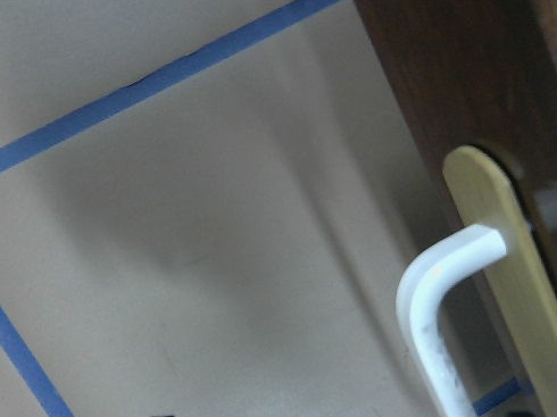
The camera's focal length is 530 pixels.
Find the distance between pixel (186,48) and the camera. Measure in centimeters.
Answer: 26.1
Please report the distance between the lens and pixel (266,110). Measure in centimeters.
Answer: 26.9
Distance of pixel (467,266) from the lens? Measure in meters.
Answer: 0.163
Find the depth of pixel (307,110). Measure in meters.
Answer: 0.272
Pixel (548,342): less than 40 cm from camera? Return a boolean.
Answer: true
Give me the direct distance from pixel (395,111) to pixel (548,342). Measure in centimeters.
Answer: 15.3
